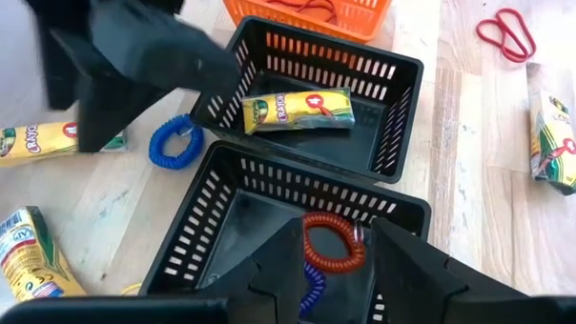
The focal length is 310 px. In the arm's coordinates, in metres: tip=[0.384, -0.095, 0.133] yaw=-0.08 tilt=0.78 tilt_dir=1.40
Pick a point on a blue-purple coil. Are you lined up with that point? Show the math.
Blue-purple coil: at (312, 285)
Spot straight below the gripper: (306, 273)
Error right in the image ≈ 0.004 m
Error up in the image ≈ -0.009 m
Image right, in the arm's axes = (cos(yaw), sin(yaw)) = (cos(-0.08), sin(-0.08)) = (0.997, -0.080)
Image up, in the arm's axes = (-sin(yaw), cos(yaw)) = (0.080, 0.997)
Move = error right × image right + error up × image up = 0.004 × (0.997, -0.080) + (-0.009) × (0.080, 0.997) = (0.003, -0.009) m
New position = tip + move = (0.384, -0.095) + (0.003, -0.009) = (0.387, -0.104) m
Distance to move = √(0.003² + (-0.009)²) = 0.009 m
Lined up (within 0.02 m)? 0.009 < 0.02, so yes
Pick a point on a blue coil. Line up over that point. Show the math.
Blue coil: at (176, 143)
Spot straight below the gripper: (306, 273)
Error right in the image ≈ -0.113 m
Error up in the image ≈ 0.109 m
Image right, in the arm's axes = (cos(yaw), sin(yaw)) = (cos(-0.08), sin(-0.08)) = (0.997, -0.080)
Image up, in the arm's axes = (-sin(yaw), cos(yaw)) = (0.080, 0.997)
Move = error right × image right + error up × image up = -0.113 × (0.997, -0.080) + 0.109 × (0.080, 0.997) = (-0.104, 0.118) m
New position = tip + move = (0.384, -0.095) + (-0.104, 0.118) = (0.280, 0.023) m
Distance to move = √((-0.104)² + 0.118²) = 0.157 m
Lined up to begin with (within 0.02 m)? 0.157 ≥ 0.02, so no
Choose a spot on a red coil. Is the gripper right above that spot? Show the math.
Red coil: at (333, 242)
Spot straight below the gripper: (306, 273)
Error right in the image ≈ 0.021 m
Error up in the image ≈ 0.023 m
Image right, in the arm's axes = (cos(yaw), sin(yaw)) = (cos(-0.08), sin(-0.08)) = (0.997, -0.080)
Image up, in the arm's axes = (-sin(yaw), cos(yaw)) = (0.080, 0.997)
Move = error right × image right + error up × image up = 0.021 × (0.997, -0.080) + 0.023 × (0.080, 0.997) = (0.023, 0.021) m
New position = tip + move = (0.384, -0.095) + (0.023, 0.021) = (0.407, -0.074) m
Distance to move = √(0.023² + 0.021²) = 0.031 m
Lined up (within 0.02 m)? 0.031 ≥ 0.02, so no
